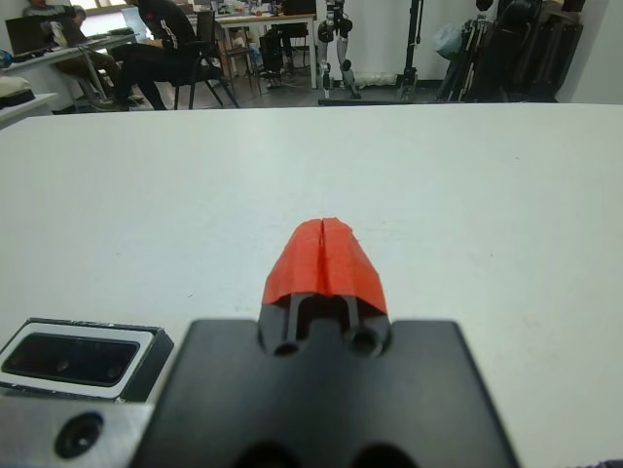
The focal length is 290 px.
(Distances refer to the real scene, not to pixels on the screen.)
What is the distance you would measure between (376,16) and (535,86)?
165.9 cm

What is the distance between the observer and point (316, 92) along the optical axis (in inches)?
126.46

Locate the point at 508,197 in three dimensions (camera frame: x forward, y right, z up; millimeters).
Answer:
(307, 199, 58)

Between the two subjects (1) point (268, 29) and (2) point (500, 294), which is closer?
(2) point (500, 294)

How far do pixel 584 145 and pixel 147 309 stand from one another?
0.555 m

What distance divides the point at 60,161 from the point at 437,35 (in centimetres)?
353.8

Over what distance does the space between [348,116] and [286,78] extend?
3838mm

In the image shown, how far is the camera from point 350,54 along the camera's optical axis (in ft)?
10.142

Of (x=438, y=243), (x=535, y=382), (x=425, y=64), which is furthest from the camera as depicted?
(x=425, y=64)

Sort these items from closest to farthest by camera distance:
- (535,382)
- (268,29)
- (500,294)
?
(535,382) < (500,294) < (268,29)

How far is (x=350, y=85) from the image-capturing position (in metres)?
2.946

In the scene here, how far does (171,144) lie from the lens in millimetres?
478

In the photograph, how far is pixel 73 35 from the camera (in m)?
2.401

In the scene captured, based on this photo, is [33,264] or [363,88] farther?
[363,88]

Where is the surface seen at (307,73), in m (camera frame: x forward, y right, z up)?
(3.765, -0.180, 2.316)

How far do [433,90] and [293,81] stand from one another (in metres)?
1.699

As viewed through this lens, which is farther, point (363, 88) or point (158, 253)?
point (363, 88)

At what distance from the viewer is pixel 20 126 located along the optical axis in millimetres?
644

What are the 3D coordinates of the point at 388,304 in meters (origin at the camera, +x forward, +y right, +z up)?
(0.213, 0.050, -0.038)

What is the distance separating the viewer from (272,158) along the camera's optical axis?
0.416 m

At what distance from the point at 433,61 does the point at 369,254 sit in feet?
11.891

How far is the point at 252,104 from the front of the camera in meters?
2.976

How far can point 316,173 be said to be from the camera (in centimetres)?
37.3
